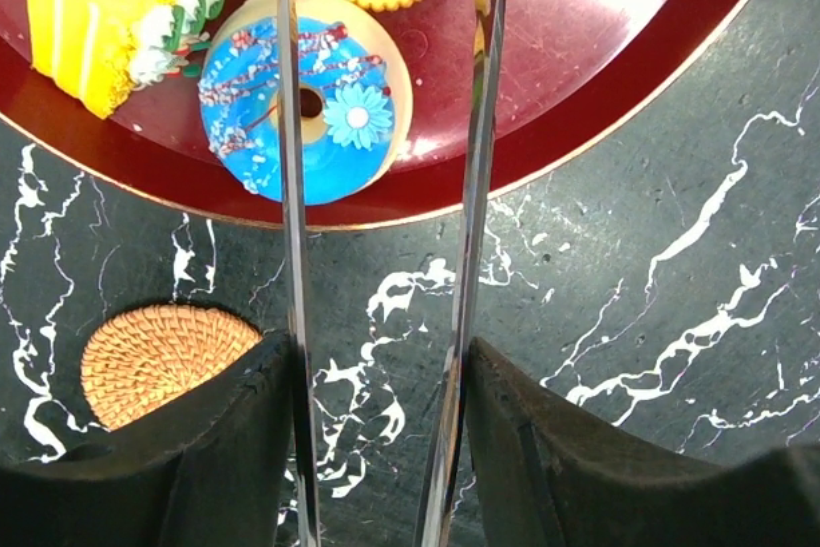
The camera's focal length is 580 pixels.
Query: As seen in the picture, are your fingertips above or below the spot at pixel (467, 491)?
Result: Above.
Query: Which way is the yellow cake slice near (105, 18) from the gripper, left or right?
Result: Left.
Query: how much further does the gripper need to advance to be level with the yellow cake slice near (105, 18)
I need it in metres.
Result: 0.072 m.
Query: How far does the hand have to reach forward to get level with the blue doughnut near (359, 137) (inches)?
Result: 2.5 in.
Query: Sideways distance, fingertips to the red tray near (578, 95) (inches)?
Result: Right by 2.7 in.
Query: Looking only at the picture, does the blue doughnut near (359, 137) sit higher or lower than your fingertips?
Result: Higher.
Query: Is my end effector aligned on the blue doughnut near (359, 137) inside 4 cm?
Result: Yes.
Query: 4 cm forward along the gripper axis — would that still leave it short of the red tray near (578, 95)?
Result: Yes.
